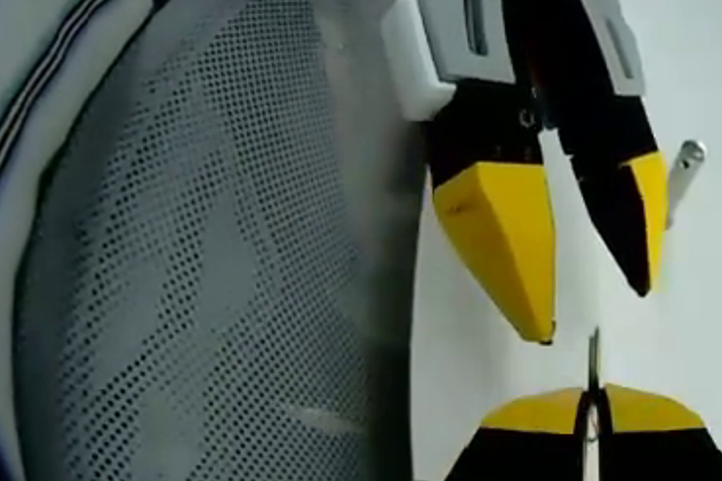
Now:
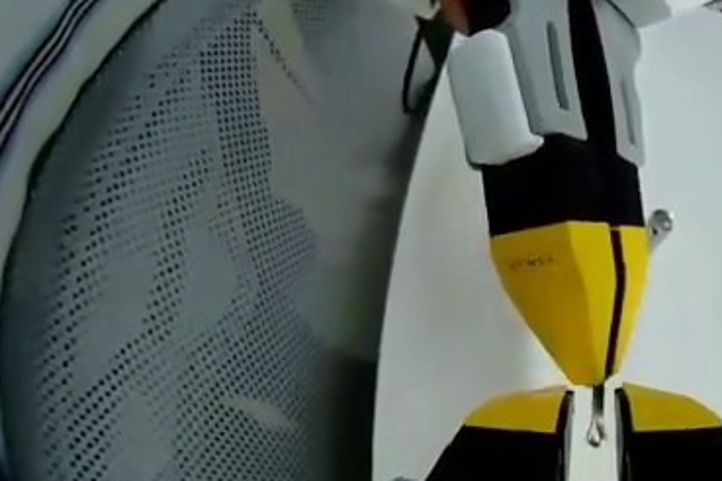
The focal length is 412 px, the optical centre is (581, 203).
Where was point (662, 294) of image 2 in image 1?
[705, 236]
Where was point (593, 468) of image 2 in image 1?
hidden
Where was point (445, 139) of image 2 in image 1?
hidden
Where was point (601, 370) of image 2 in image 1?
moved
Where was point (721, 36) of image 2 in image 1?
out of view
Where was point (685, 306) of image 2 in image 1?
out of view
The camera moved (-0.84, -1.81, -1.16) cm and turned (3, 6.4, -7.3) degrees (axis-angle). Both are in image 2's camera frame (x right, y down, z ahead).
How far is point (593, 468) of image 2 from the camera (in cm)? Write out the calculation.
Same point in image 1: hidden, so can't triangulate
Depth by eye ≈ 18.3 cm
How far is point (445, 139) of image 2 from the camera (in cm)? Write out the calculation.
Same point in image 1: hidden, so can't triangulate
Depth by eye ≈ 27.7 cm
